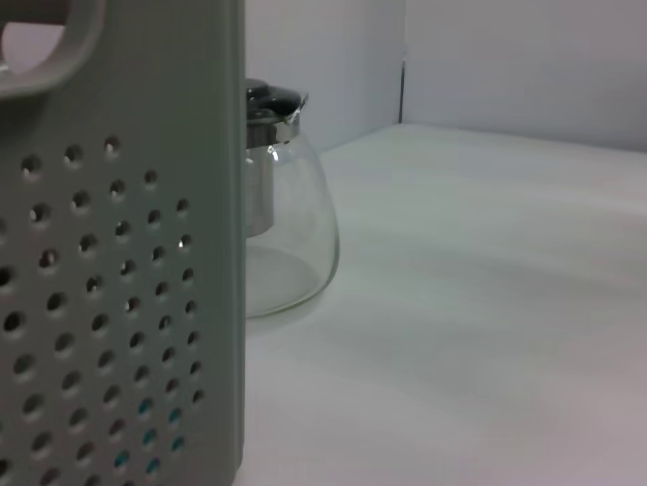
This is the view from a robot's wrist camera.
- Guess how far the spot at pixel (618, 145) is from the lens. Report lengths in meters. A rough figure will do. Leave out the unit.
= 0.74
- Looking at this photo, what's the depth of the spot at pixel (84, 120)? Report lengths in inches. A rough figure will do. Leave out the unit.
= 5
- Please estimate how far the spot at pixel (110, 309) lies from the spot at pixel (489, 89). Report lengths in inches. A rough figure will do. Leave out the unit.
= 28
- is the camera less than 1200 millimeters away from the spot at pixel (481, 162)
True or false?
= True
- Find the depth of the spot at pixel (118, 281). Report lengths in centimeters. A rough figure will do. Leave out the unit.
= 15
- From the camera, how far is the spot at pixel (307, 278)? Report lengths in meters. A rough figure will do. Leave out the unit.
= 0.37
